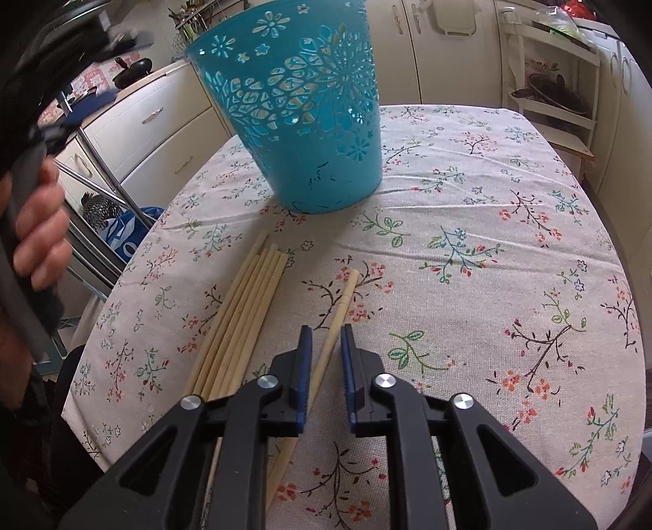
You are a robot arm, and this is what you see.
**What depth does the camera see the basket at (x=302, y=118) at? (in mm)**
130

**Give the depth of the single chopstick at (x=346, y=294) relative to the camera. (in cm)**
14.7

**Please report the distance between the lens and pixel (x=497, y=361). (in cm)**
9.8

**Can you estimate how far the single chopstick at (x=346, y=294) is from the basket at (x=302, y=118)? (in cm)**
11.0

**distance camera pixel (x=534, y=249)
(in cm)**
12.4

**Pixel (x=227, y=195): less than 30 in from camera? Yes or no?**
Yes

